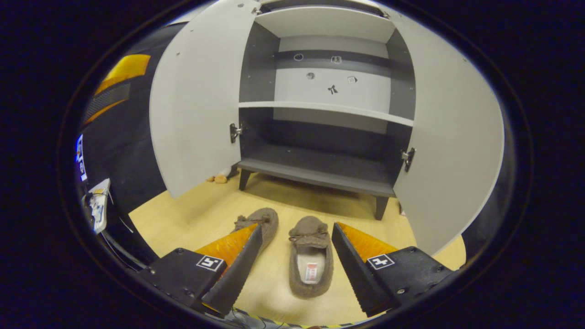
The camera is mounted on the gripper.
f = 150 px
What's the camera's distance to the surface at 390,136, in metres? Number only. 0.417
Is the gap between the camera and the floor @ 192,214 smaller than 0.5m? yes
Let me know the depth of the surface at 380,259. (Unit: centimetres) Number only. 6.3
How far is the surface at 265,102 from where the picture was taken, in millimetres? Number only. 341
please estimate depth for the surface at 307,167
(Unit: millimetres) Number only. 416
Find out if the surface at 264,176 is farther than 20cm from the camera yes
